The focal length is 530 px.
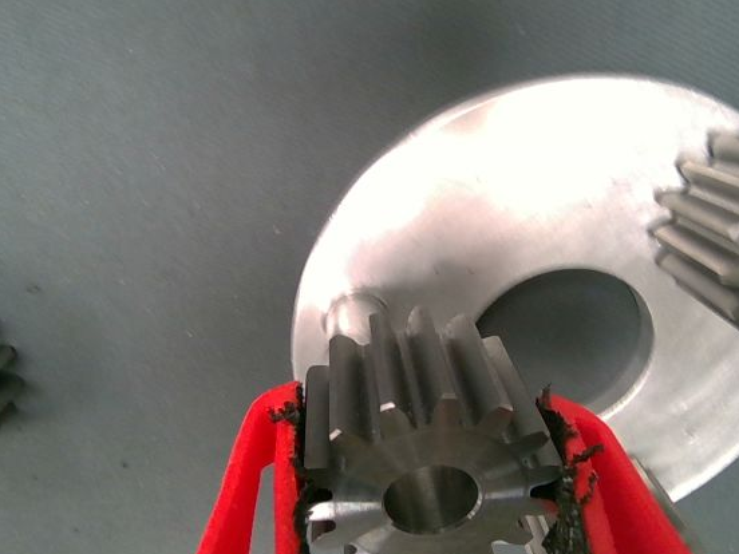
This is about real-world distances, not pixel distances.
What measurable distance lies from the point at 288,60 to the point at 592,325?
104 millimetres

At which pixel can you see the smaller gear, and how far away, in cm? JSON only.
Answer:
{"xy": [418, 475], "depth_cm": 8.4}

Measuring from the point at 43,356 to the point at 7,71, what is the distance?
0.074 meters

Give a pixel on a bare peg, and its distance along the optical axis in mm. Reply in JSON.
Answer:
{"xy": [352, 313], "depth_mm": 121}

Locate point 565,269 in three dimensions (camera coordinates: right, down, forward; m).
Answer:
(0.051, -0.002, 0.135)

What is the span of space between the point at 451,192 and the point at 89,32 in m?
0.086

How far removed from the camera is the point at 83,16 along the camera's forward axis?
0.110m

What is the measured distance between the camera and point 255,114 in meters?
0.119

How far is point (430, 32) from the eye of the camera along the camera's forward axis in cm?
11.4

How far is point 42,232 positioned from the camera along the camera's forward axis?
0.128m

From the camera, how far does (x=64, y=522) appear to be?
0.167 meters

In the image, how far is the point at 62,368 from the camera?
14.4 centimetres

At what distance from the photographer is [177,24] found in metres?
0.111

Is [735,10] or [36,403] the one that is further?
[36,403]

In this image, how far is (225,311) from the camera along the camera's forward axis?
138mm

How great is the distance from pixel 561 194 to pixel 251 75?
0.076 m

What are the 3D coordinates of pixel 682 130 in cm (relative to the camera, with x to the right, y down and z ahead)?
(7.0, -3.3, 11.7)

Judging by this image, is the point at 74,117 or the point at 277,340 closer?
the point at 74,117

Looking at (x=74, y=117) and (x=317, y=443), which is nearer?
(x=317, y=443)
